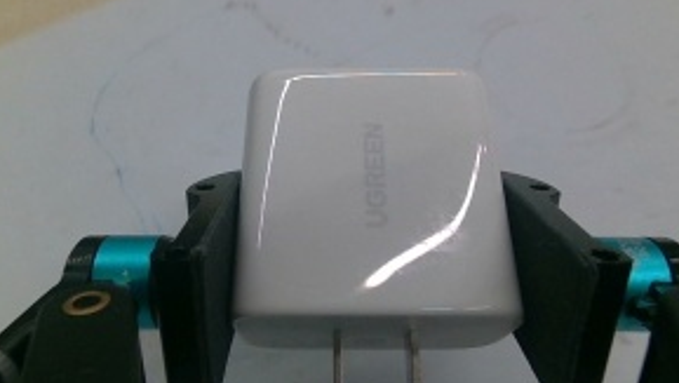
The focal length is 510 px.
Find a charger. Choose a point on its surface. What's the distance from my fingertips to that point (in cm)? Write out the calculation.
Where the fingertips would meet: pixel (365, 240), depth: about 11.4 cm
Charger: pixel (374, 266), depth: about 8.8 cm
Ahead = object depth - fingertip depth = 8.8 - 11.4 = -2.6 cm
Right of the fingertips: about -0.1 cm
Down from the fingertips: about 0.3 cm
Distance = sqrt(ahead^2 + right^2 + down^2) = sqrt((-2.6)^2 + (-0.1)^2 + 0.3^2) = 2.6 cm
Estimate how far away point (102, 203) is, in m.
0.15
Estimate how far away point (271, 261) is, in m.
0.09
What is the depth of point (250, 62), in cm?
18.0
